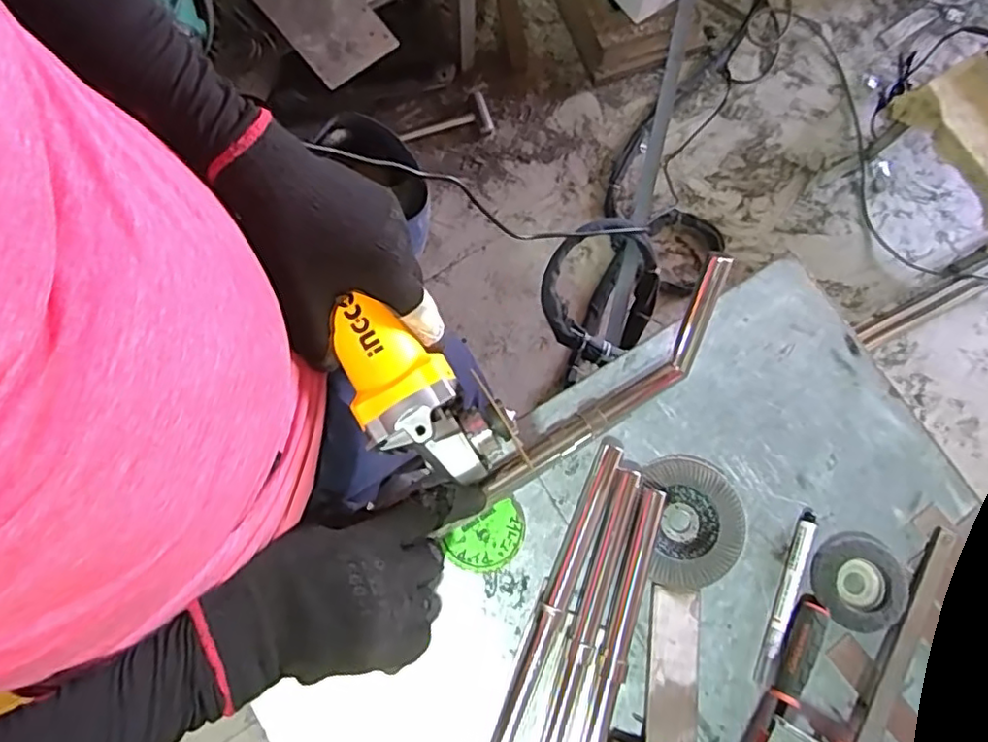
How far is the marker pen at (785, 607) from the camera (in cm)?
46.9
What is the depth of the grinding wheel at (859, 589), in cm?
47.2
